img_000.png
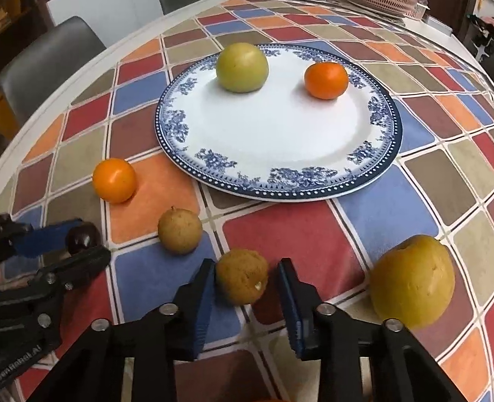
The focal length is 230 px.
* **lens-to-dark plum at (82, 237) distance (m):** 0.121
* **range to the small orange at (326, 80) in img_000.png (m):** 0.172
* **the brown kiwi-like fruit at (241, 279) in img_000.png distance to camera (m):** 0.104
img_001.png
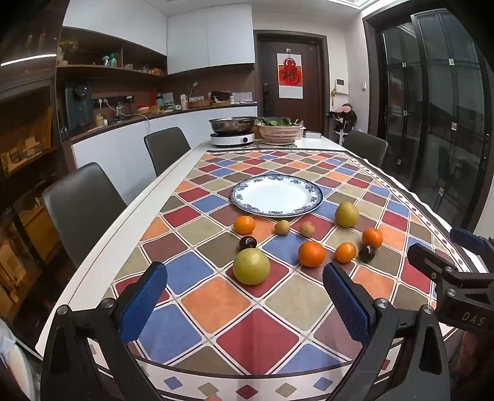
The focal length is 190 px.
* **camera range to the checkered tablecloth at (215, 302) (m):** 0.220
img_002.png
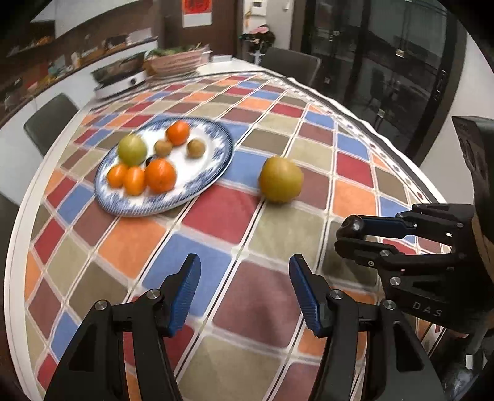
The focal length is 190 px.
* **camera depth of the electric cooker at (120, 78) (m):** 0.489
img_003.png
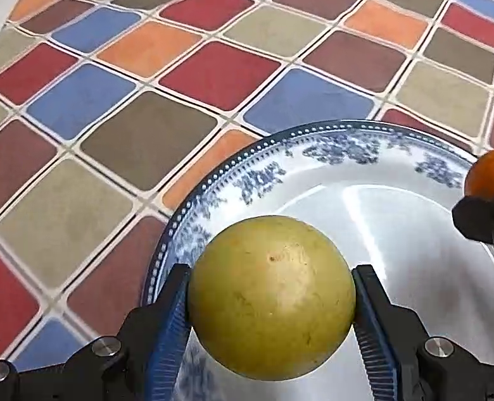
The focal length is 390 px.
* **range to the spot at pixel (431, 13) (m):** 0.336
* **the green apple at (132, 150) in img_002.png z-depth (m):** 0.222
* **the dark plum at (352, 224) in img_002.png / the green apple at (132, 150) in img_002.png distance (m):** 0.277
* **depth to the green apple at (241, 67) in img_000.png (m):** 0.179
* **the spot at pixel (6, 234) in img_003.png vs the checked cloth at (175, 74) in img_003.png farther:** checked cloth at (175, 74) in img_003.png
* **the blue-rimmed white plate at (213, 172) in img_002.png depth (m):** 0.221
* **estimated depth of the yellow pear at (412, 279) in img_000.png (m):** 0.080
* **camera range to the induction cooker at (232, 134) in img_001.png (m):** 0.954
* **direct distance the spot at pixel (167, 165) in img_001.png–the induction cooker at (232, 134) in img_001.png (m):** 0.389
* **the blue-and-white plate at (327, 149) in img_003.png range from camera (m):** 0.217
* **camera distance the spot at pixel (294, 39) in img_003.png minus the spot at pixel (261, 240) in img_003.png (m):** 0.202
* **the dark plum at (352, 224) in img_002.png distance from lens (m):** 0.143
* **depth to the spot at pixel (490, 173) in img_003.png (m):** 0.130
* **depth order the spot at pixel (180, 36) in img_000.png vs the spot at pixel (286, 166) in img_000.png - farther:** spot at pixel (180, 36) in img_000.png
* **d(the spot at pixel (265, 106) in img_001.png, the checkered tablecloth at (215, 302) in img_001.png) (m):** 2.577
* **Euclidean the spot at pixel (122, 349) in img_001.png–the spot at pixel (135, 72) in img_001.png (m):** 2.043
